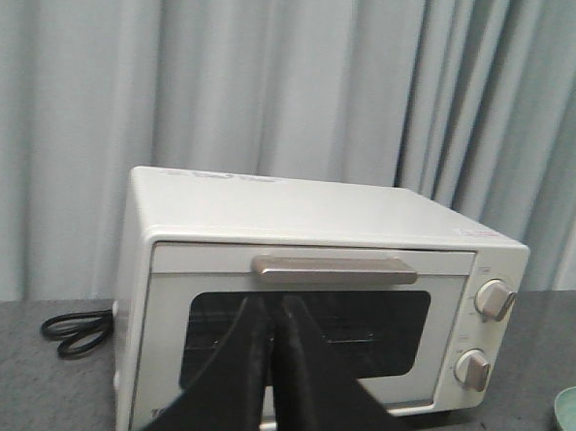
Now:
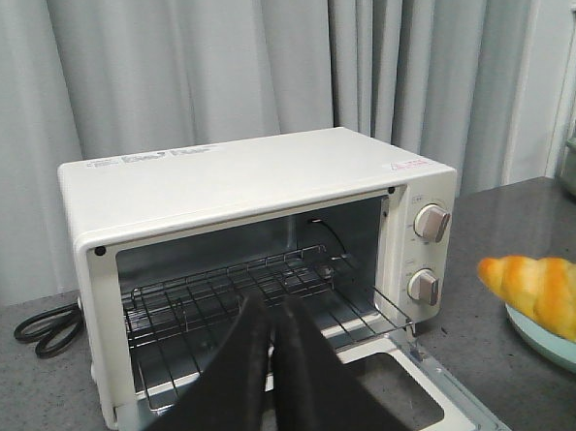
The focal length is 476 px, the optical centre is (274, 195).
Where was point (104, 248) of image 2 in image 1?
[171, 243]
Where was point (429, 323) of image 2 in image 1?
[469, 413]
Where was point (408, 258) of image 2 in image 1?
[463, 332]
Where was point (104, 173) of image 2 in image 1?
[173, 182]
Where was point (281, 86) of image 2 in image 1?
[348, 142]
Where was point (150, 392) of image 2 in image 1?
hidden
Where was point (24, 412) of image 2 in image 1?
[35, 407]
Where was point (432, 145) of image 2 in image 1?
hidden
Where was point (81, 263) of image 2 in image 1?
[145, 255]
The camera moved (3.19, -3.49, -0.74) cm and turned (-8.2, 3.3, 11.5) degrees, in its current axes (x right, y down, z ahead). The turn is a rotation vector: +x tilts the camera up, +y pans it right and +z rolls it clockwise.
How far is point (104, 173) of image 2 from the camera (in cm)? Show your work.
In image 1: (173, 182)
Lens distortion: small
With the camera's turn undone = (173, 182) rotated by (8.2, -3.3, -11.5) degrees = (135, 137)
Shift in y = 137 − 173 = -36 px
Pixels from centre = 137 − 195 = -58 px
Depth = (focal length × move down − pixels from centre × move ahead) ÷ shift = (476 × (-3.49) − (-58) × (-0.74)) ÷ (-36) = (-1661.24 − 42.92) ÷ (-36) = -1704.16 ÷ (-36) = 47.3 cm
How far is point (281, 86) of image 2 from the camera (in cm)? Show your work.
In image 1: (348, 142)
Lens distortion: small
With the camera's turn undone = (348, 142) rotated by (8.2, -3.3, -11.5) degrees = (303, 61)
Shift in y = 61 − 86 = -25 px
Pixels from centre = 61 − 195 = -134 px
Depth = (focal length × move down − pixels from centre × move ahead) ÷ shift = (476 × (-3.49) − (-134) × (-0.74)) ÷ (-25) = (-1661.24 − 99.16) ÷ (-25) = -1760.4 ÷ (-25) = 70.4 cm
